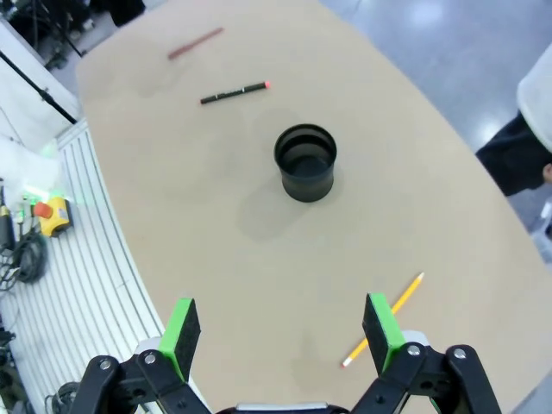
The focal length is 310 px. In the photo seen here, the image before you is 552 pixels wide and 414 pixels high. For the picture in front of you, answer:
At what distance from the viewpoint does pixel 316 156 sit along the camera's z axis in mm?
474

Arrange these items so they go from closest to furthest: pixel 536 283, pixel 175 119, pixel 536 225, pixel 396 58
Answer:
1. pixel 536 283
2. pixel 175 119
3. pixel 536 225
4. pixel 396 58

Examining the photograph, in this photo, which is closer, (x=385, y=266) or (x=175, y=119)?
(x=385, y=266)

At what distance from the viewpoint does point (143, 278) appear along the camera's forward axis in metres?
0.49

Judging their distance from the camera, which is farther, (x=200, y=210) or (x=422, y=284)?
(x=200, y=210)

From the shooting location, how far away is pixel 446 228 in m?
0.45

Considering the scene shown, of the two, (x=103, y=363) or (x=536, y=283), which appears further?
(x=536, y=283)

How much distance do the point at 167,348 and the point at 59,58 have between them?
306.4 cm

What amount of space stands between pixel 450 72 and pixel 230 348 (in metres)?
1.98

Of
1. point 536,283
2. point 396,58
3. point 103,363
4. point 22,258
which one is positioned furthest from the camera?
point 396,58

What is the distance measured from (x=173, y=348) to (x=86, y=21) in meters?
3.16

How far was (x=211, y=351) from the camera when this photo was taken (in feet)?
1.45

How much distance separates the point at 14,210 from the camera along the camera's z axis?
0.66m

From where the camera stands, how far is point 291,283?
45.8cm

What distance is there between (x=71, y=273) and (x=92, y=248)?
0.10 meters

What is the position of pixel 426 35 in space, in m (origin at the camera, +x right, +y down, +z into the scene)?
(1.031, -1.212, 1.724)

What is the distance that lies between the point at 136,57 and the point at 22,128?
4.465ft

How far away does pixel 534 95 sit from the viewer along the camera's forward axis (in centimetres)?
54.6

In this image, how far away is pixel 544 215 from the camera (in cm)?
119.4

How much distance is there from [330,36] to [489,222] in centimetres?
47.7

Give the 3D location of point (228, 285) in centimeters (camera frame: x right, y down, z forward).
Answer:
(-7.1, 11.0, 46.9)

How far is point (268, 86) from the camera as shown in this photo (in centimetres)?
55.8

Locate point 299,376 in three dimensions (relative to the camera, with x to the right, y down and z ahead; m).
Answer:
(0.036, 0.239, 0.417)
